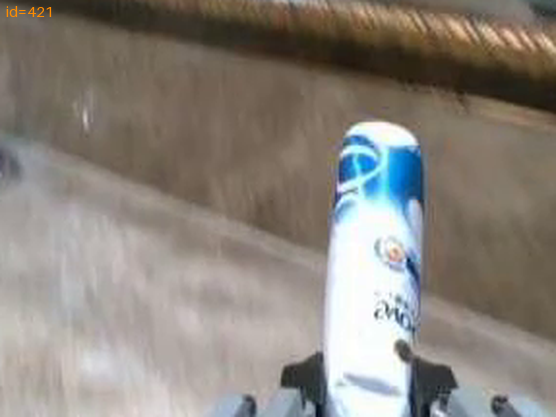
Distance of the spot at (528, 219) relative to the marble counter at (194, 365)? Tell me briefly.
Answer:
Approximately 25.2 centimetres.
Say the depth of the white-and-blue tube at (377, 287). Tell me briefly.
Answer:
Maybe 23.1 centimetres.
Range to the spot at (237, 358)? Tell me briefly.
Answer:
46.5 centimetres.
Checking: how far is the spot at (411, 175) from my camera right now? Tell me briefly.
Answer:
Maybe 24.9 centimetres.
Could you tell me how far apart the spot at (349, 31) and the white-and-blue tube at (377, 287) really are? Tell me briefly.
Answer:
roughly 27.0 centimetres
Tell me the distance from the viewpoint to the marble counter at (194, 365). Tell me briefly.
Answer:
Roughly 45.9 centimetres.
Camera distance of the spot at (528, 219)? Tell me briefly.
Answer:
44.0 centimetres or so.
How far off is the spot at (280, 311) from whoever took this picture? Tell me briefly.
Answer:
Maybe 50.6 centimetres.
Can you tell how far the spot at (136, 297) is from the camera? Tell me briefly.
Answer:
Somewhere near 53.1 centimetres.
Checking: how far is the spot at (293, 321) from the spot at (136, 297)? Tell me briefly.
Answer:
Around 13.3 centimetres.
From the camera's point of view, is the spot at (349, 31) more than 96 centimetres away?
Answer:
no
